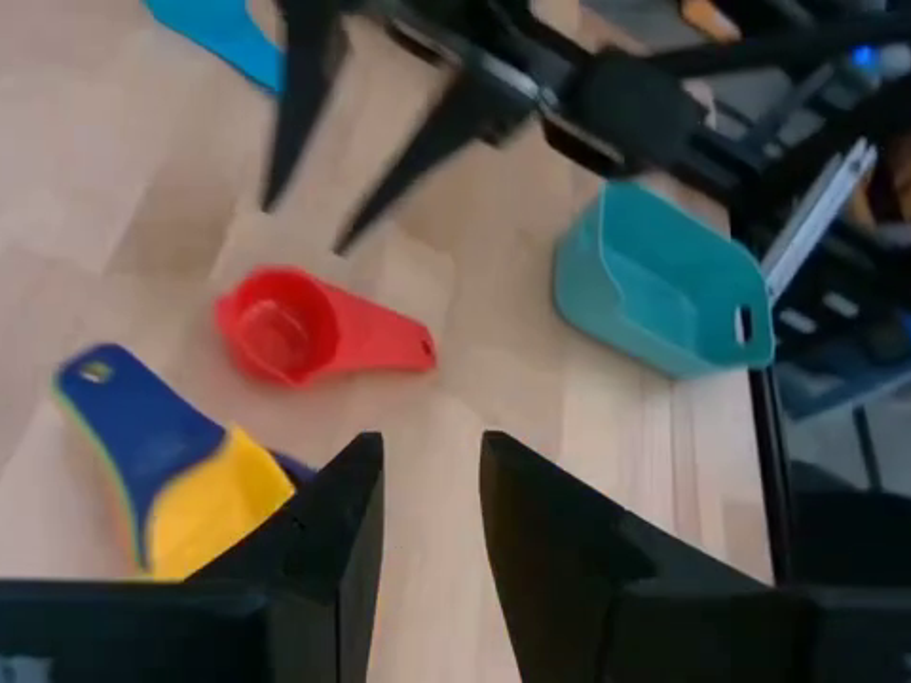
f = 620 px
- the light blue cup @ (659, 287) long side: 6.5 in
- distance from camera to the light blue cup @ (659, 287): 19.1 in
